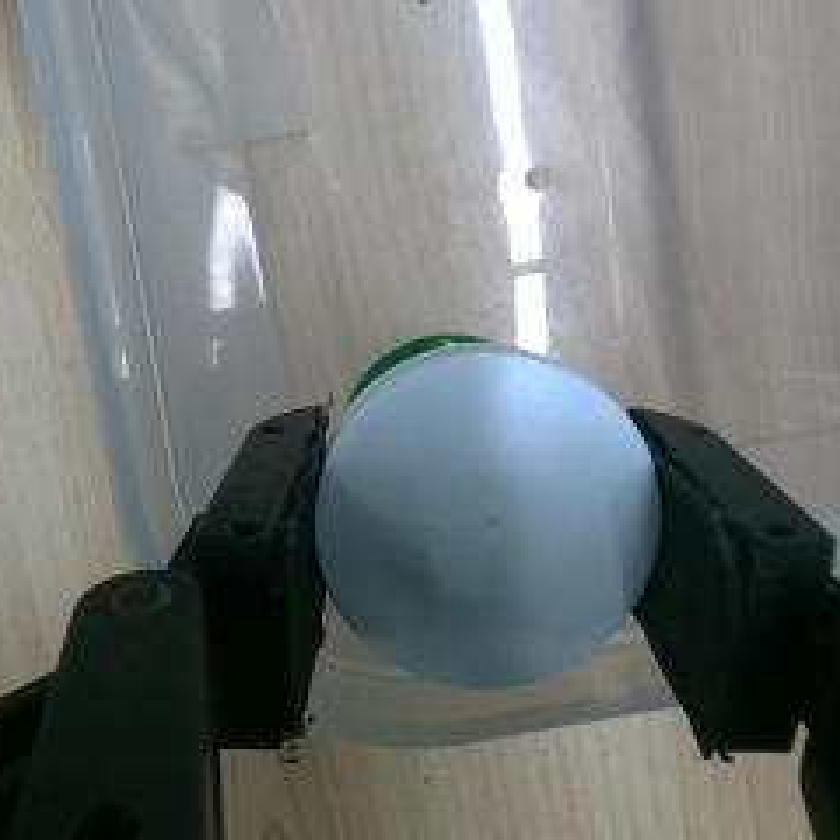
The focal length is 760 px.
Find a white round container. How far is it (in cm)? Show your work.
Location: (488, 533)
Opposite edges: (488, 344), (488, 687)
Apparent span = 687 - 344 = 343 px
Actual span ≈ 4.0 cm
Depth = focal length * actual span / apparent span = 760 * 4.0 / 343 = 8.9 cm
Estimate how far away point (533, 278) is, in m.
0.183
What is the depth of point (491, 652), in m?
0.089
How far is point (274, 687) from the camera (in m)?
0.075
